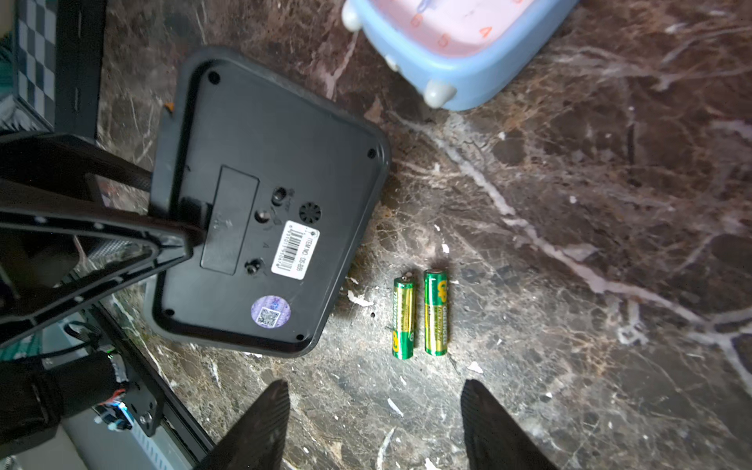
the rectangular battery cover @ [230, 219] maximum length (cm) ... 5.4
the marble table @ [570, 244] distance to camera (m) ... 0.134
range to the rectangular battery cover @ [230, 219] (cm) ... 14.1
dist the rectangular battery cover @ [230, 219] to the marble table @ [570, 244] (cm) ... 17.7
